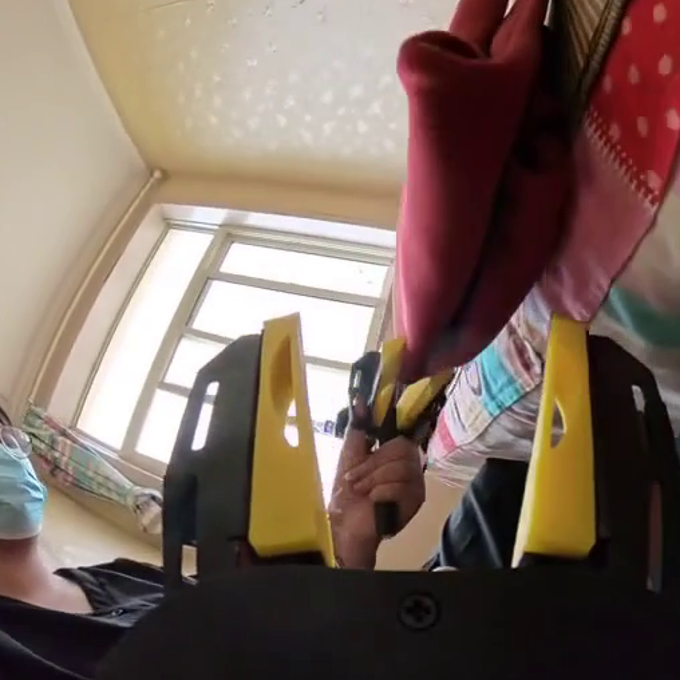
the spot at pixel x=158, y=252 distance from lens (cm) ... 295
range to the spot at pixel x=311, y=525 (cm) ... 7
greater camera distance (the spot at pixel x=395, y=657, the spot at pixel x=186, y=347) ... spot at pixel x=186, y=347
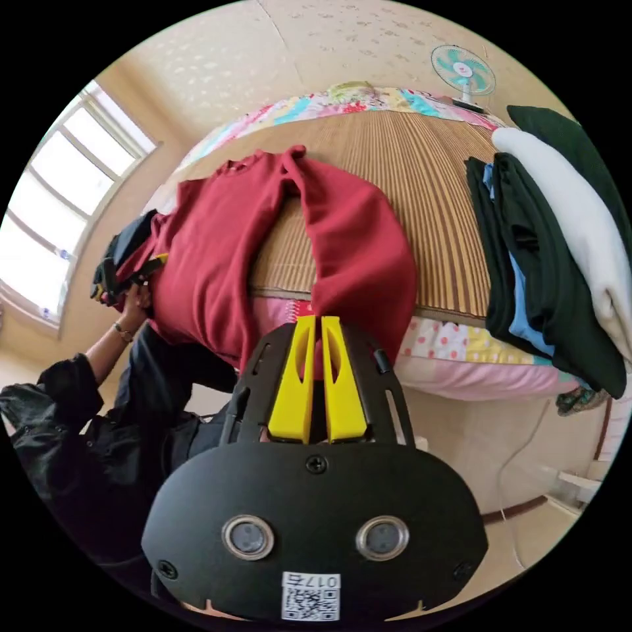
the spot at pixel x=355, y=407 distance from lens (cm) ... 7
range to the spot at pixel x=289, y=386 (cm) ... 8
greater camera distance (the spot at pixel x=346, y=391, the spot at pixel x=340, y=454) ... spot at pixel x=346, y=391
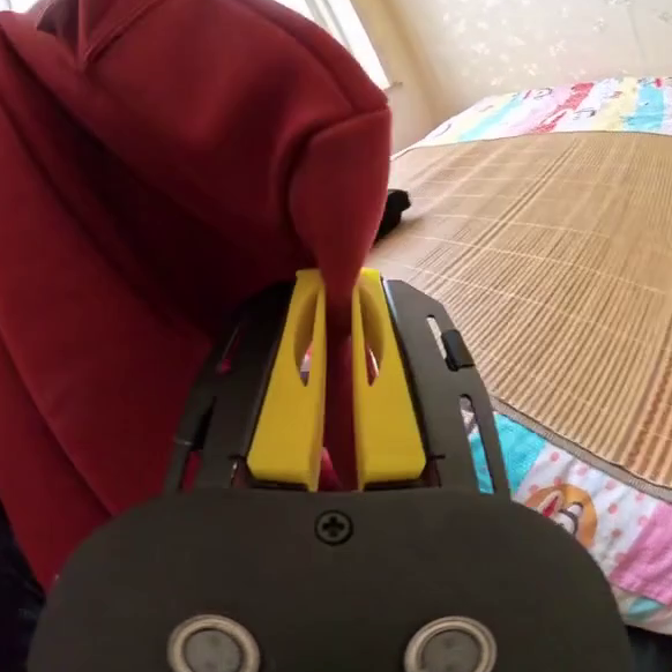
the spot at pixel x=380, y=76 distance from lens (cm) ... 157
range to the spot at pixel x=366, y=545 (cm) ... 5
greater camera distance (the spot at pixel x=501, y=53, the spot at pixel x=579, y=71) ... spot at pixel x=501, y=53
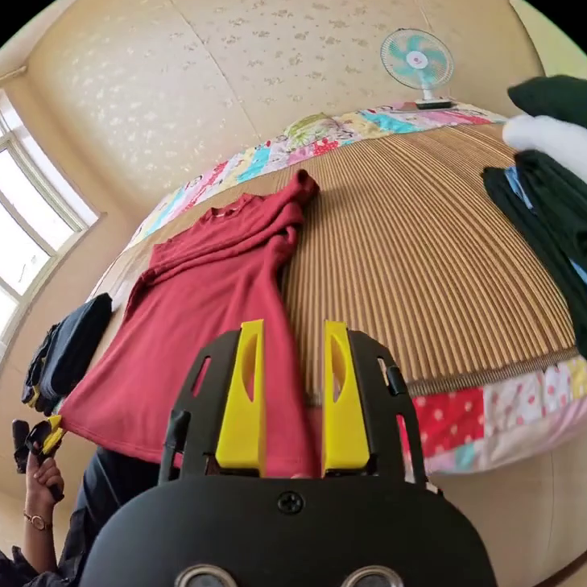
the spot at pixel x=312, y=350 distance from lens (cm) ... 24
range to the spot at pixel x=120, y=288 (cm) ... 71
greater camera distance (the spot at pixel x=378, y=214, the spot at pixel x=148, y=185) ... spot at pixel x=148, y=185
